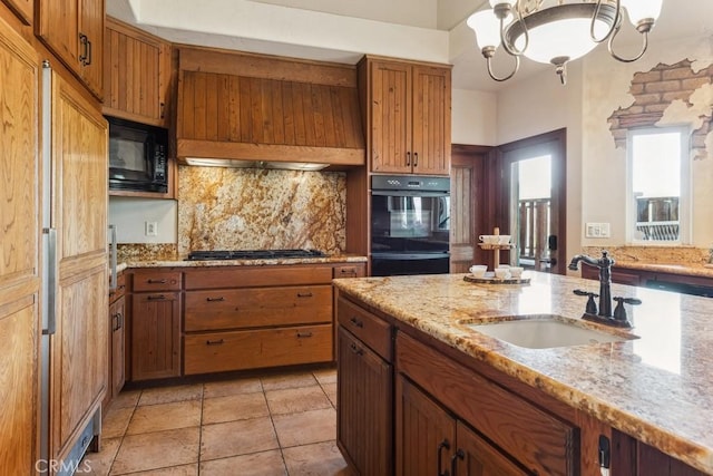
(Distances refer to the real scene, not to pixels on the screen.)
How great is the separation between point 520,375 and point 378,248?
2.68 metres

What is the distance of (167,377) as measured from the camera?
3.01 meters

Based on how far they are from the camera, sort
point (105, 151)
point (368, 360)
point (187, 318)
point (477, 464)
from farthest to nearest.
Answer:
point (187, 318)
point (105, 151)
point (368, 360)
point (477, 464)

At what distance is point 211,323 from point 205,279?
0.33 m

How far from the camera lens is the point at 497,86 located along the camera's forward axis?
4266mm

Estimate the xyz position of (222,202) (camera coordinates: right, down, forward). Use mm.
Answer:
(-1142, -303, 3625)

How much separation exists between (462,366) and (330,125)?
277cm

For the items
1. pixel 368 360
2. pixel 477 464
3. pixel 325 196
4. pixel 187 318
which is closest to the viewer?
pixel 477 464

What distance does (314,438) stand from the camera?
2348 millimetres

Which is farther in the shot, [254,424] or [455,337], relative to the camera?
[254,424]

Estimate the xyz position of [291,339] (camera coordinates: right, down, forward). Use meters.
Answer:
(-0.50, 0.77, 3.25)

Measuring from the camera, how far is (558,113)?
12.0 ft

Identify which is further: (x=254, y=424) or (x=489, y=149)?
(x=489, y=149)

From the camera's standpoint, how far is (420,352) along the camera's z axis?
1303 millimetres

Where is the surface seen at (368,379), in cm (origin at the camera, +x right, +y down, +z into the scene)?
(5, 56, 168)

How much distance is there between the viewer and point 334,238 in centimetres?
396

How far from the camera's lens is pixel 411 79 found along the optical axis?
359cm

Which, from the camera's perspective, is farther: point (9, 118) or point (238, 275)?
point (238, 275)

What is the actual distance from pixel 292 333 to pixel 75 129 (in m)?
2.03

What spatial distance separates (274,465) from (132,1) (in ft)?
9.63

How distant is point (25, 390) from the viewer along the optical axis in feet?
4.37

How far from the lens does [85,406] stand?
6.26 feet

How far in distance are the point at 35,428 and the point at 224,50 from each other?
286cm
